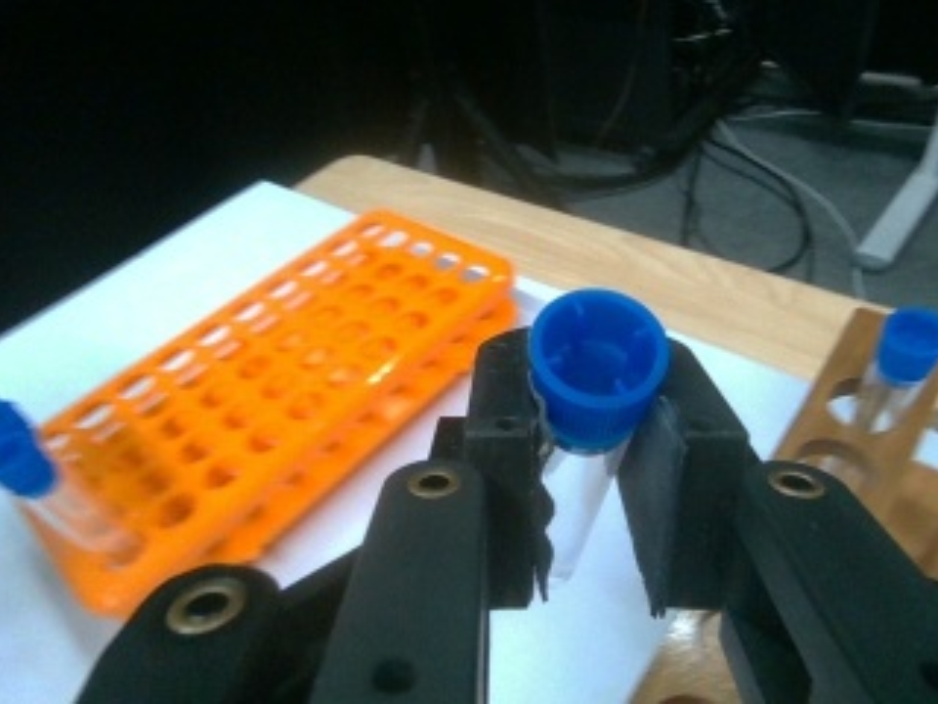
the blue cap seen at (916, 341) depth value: 16.8 centimeters
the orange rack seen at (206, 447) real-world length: 24.2 centimeters
